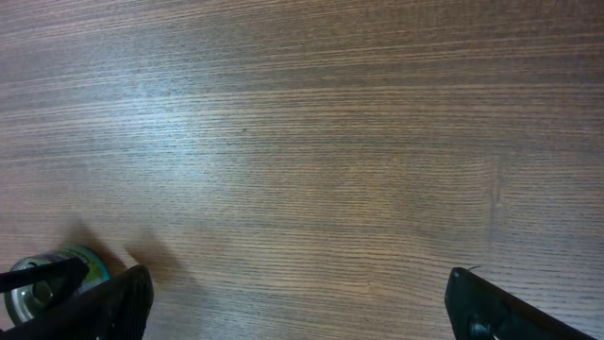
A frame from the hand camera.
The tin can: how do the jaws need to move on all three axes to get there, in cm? 21.2 to the left, then 11.8 down, then 9.9 forward
